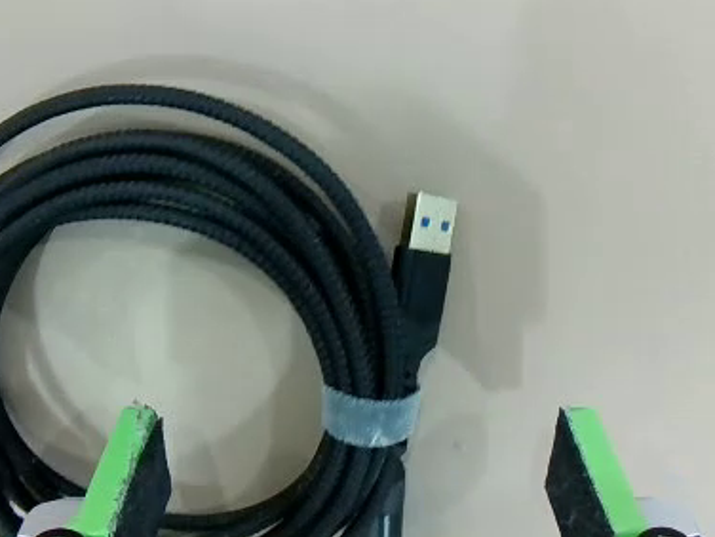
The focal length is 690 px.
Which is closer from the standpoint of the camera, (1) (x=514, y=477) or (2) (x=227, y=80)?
(2) (x=227, y=80)

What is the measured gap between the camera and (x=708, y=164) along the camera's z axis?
154 mm

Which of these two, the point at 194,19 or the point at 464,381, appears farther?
the point at 464,381

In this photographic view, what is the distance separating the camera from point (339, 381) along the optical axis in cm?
15.1

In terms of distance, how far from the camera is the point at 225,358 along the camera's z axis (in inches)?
6.53

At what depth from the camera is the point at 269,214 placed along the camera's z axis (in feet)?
0.482

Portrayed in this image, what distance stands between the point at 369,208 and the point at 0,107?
9.3cm

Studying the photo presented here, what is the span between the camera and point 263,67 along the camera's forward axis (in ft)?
0.487

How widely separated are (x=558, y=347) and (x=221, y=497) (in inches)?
3.79

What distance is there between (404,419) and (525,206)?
0.056 meters

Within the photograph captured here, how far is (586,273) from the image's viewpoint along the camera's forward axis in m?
0.161

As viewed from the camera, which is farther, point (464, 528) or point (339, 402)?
point (464, 528)

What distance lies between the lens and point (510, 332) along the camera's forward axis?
6.47 inches

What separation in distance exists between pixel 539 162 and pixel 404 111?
0.109 feet

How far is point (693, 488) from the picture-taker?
0.177 m

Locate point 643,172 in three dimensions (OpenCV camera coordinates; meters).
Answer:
(0.069, -0.023, 0.155)

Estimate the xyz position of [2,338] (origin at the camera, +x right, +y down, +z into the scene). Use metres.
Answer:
(-0.093, 0.019, 0.165)
